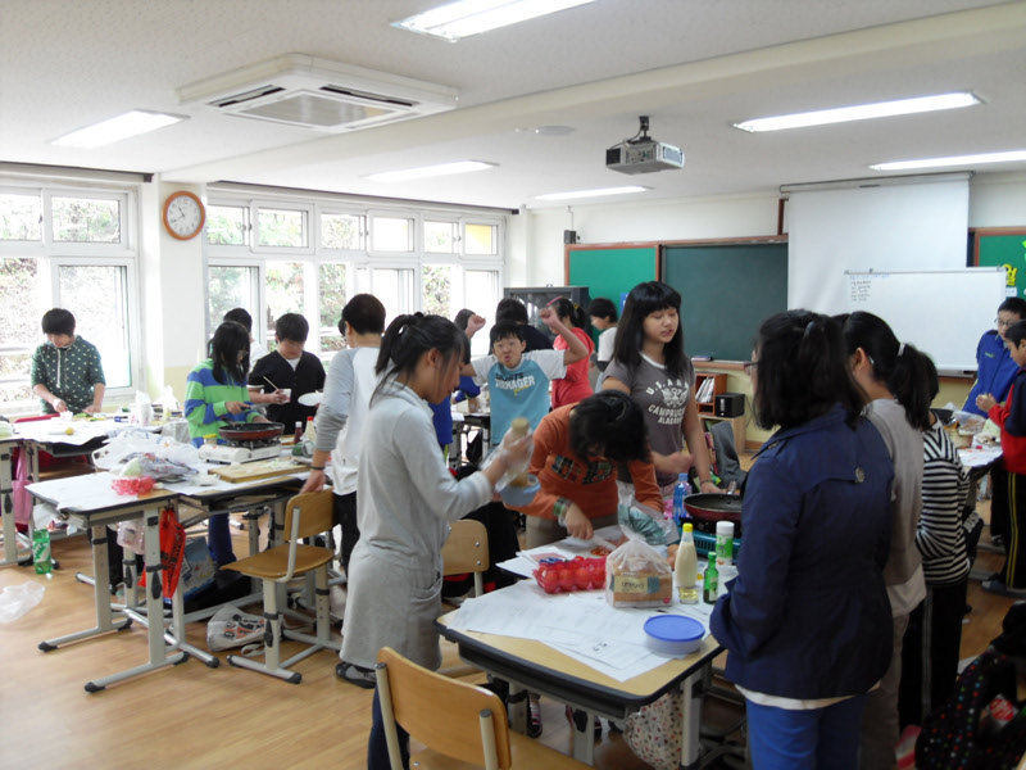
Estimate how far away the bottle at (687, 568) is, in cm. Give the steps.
Edges: (684, 523), (687, 604)
Physical size across the view ≈ 23.0 cm
Size in pixels = sqrt((687 - 684)^2 + (604 - 523)^2) = 81 px
Focal length ≈ 830 px
Depth = focal length * physical size / size in pixels = 830 * 23.0 / 81 = 235.7 cm
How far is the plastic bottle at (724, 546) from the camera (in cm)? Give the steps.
Edges: (725, 520), (724, 566)
Physical size across the view ≈ 14.8 cm
Size in pixels = sqrt((725 - 724)^2 + (566 - 520)^2) = 46 px
Depth = focal length * physical size / size in pixels = 830 * 14.8 / 46 = 267.0 cm
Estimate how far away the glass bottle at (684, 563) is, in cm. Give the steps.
Edges: (684, 523), (687, 604)
Physical size across the view ≈ 23.0 cm
Size in pixels = sqrt((687 - 684)^2 + (604 - 523)^2) = 81 px
Depth = focal length * physical size / size in pixels = 830 * 23.0 / 81 = 235.7 cm
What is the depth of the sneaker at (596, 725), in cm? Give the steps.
Edges: (565, 710), (603, 733)
Physical size across the view ≈ 16.8 cm
Size in pixels = sqrt((603 - 565)^2 + (733 - 710)^2) = 44 px
Depth = focal length * physical size / size in pixels = 830 * 16.8 / 44 = 316.9 cm
